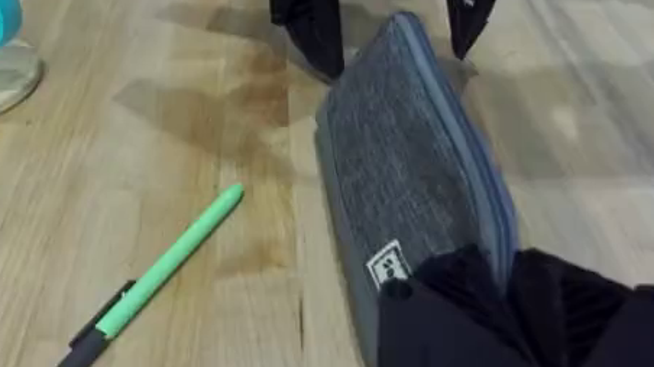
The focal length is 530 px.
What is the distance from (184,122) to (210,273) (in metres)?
0.13

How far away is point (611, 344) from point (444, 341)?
3.6 cm

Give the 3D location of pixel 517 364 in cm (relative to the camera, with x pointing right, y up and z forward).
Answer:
(4.0, -3.8, 10.6)

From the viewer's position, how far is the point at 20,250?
0.31 meters

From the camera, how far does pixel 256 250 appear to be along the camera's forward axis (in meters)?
0.30

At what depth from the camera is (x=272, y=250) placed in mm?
301

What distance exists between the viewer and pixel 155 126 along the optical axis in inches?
14.78

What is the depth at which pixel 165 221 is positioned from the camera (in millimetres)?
318

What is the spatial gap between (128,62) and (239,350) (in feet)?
0.87

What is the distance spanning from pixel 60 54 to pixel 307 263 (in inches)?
11.12

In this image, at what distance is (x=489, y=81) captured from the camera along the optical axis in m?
0.40

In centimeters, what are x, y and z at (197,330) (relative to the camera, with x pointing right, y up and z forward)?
(-6.5, -7.5, 26.9)

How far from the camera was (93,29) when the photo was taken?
18.05 inches

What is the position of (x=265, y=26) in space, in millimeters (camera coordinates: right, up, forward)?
(-50, 131, 457)

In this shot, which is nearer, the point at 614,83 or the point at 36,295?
the point at 36,295

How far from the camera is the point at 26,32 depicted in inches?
18.05

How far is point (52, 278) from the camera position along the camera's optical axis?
0.965ft

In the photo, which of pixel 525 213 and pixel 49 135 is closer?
pixel 525 213

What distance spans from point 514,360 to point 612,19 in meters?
0.45

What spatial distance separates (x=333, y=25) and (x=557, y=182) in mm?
188

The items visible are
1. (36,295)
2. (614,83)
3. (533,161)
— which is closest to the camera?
(36,295)

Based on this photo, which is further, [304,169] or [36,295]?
[304,169]

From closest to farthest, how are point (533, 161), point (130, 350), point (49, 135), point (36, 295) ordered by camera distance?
point (130, 350) → point (36, 295) → point (533, 161) → point (49, 135)
